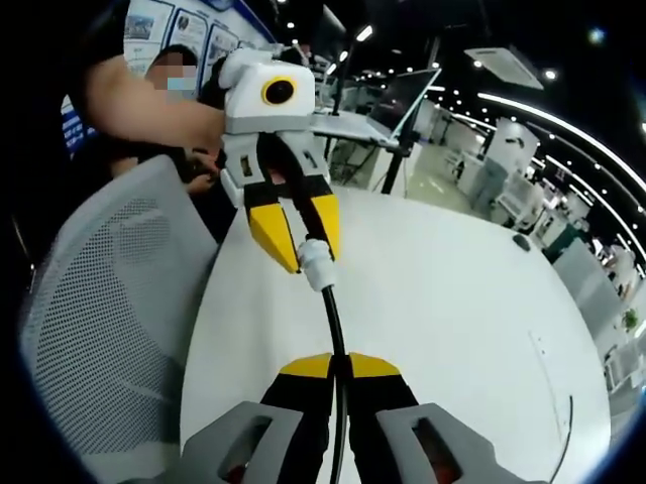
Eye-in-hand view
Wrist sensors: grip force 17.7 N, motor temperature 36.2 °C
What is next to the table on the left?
A grey mesh-backed chair is next to the table on the left.
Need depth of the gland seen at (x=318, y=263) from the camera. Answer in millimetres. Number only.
126
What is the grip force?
The grip force is 17.7 N.
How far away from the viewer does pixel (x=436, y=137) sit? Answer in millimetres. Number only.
4536
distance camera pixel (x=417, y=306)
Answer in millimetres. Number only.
290
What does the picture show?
Two yellow-tipped grippers hold a black cable with a white fitting above a white table in an office-like room.
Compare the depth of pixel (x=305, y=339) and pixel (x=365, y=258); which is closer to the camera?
pixel (x=305, y=339)
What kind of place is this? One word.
Office
